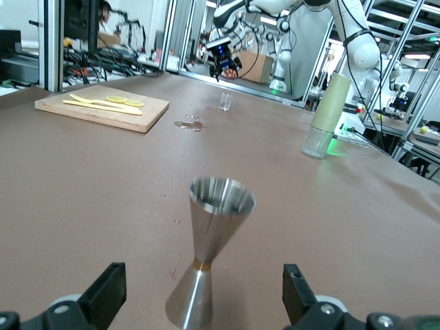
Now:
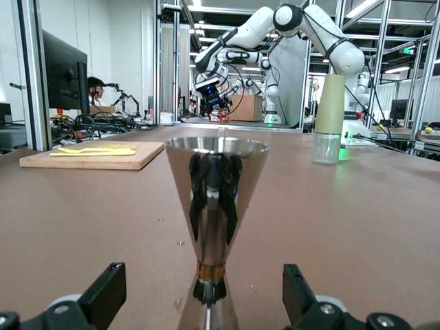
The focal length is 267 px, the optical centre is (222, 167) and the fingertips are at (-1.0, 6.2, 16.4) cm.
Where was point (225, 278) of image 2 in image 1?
[210, 270]
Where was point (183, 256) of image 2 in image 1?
[179, 233]
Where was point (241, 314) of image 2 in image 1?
[215, 291]
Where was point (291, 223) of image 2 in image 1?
[266, 215]
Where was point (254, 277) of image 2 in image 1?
[229, 260]
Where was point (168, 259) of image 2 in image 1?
[165, 233]
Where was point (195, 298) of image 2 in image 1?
[187, 280]
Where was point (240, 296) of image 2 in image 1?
[216, 274]
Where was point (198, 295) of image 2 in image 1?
[189, 278]
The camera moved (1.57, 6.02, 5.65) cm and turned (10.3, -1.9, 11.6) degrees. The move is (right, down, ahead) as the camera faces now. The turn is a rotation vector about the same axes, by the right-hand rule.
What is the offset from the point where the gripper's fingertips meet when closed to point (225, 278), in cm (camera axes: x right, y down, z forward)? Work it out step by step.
In image 1: (210, 270)
Lens distortion: small
With the camera's turn undone = (210, 270) rotated by (-10.3, 1.9, -11.6) degrees = (246, 329)
Shift in y = 329 - 278 = 51 px
Pixels from centre = 329 - 167 = 162 px
Depth = (focal length × move down - pixels from centre × move ahead) / shift = (267 × 6.02 - 162 × 5.65) / 51 = (1607.34 - 915.3) / 51 = 692.04 / 51 = 13.6 cm
Right of the camera = (x - centre x) × depth / focal length = (225 - 222) × 13.6 / 267 = 0.2 cm
Down from the camera = (y - centre y) × depth / focal length = (278 - 167) × 13.6 / 267 = 5.7 cm
Offset = (right, down, depth) - fingertips = (0.2, 5.7, 13.6) - (-1.0, 6.2, 16.4) = (1.2, -0.5, -2.8) cm
Is that point where the fingertips would close? maybe
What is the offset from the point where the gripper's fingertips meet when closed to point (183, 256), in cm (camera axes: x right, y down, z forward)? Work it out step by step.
In image 1: (179, 233)
Lens distortion: small
With the camera's turn undone = (179, 233) rotated by (-10.3, 1.9, -11.6) degrees = (206, 293)
Shift in y = 293 - 256 = 37 px
Pixels from centre = 293 - 167 = 126 px
Depth = (focal length × move down - pixels from centre × move ahead) / shift = (267 × 6.02 - 126 × 5.65) / 37 = (1607.34 - 711.9) / 37 = 895.44 / 37 = 24.2 cm
Right of the camera = (x - centre x) × depth / focal length = (183 - 222) × 24.2 / 267 = -3.5 cm
Down from the camera = (y - centre y) × depth / focal length = (256 - 167) × 24.2 / 267 = 8.1 cm
Offset = (right, down, depth) - fingertips = (-3.5, 8.1, 24.2) - (-1.0, 6.2, 16.4) = (-2.5, 1.9, 7.8) cm
Is that point where the fingertips would close? no
